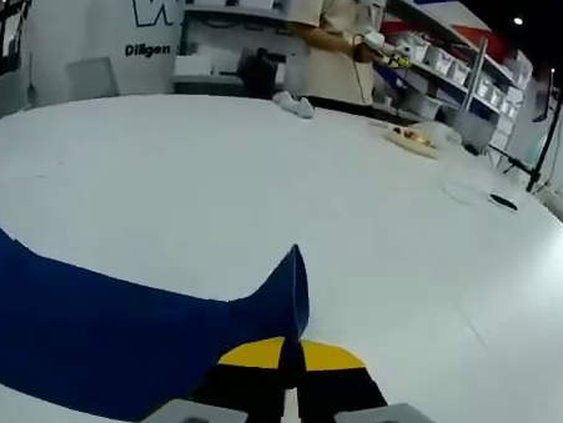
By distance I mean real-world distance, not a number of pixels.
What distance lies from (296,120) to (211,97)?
1.078 feet

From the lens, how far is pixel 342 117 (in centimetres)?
89.0

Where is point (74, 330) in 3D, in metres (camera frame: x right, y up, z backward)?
(-0.152, -0.085, -0.134)

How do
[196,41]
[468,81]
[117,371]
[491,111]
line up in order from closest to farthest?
[117,371]
[196,41]
[468,81]
[491,111]

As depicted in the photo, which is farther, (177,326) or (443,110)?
(443,110)

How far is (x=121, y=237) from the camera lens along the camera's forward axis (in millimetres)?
225

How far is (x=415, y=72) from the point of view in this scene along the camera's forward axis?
8.441 ft

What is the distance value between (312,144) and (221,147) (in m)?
0.204

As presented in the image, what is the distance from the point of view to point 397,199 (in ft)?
1.351

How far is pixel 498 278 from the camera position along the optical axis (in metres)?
0.276

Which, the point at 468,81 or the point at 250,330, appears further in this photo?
the point at 468,81

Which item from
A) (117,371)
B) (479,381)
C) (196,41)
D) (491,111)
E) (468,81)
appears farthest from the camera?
(491,111)

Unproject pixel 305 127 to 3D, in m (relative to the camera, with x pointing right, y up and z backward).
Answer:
(0.061, 0.216, -0.656)

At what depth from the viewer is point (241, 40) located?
2.061m

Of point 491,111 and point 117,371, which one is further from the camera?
point 491,111

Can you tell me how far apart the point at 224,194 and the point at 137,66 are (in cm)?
242.8

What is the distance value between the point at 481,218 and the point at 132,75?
8.786 feet

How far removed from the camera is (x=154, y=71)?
1.997 metres

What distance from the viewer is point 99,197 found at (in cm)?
26.9

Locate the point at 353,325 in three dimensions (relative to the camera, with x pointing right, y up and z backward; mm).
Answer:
(59, -92, -196)

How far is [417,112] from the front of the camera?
8.148 feet

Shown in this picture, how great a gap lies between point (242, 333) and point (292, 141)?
1.470 ft

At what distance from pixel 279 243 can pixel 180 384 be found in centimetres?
16.6
